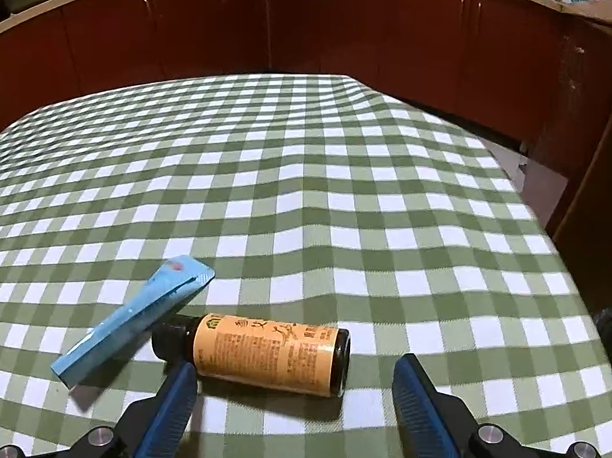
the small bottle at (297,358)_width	2.2 cm
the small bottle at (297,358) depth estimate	10.8 cm
